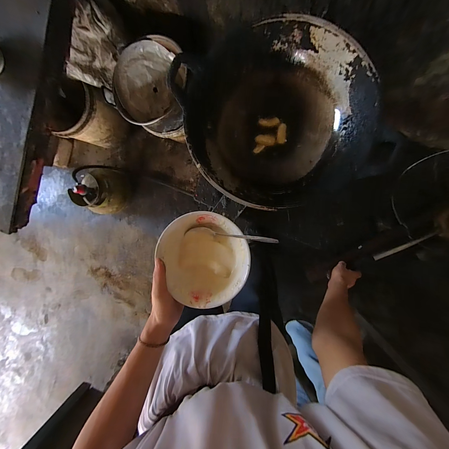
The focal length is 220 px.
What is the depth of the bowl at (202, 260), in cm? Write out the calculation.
Edges: (202, 211), (202, 309)
True size: about 16.8 cm
Apparent size = 309 - 211 = 98 px
Distance from the camera = focal length * true size / apparent size = 220 * 16.8 / 98 = 37.7 cm
